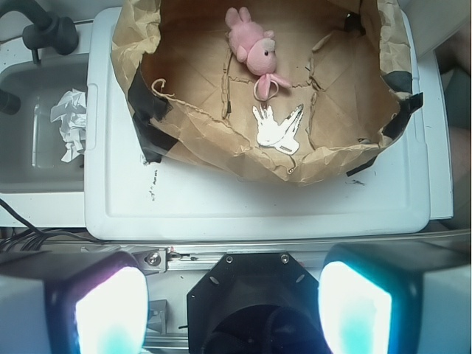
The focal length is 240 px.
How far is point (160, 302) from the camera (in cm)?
27.7
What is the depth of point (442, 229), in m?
0.28
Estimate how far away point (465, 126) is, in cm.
28.7
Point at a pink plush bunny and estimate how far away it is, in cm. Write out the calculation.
Pixel: (253, 44)
Edges: (238, 59), (275, 41)
Span in the image = sqrt((275 - 238)^2 + (59 - 41)^2) = 41 px
True span ≈ 4.4 cm
Distance from the camera = focal length * true span / span in the image = 240 * 4.4 / 41 = 25.8 cm
